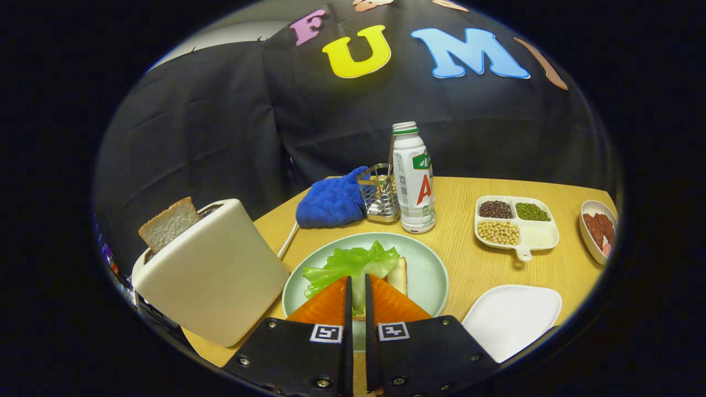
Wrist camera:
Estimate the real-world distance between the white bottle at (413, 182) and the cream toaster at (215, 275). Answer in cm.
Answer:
29.8 centimeters.
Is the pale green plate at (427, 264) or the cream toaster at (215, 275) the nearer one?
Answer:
The cream toaster.
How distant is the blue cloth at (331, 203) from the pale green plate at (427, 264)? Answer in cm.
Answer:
24.2 centimeters.
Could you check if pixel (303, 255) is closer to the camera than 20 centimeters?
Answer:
No.
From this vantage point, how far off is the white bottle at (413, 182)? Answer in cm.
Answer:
25.5 centimeters.
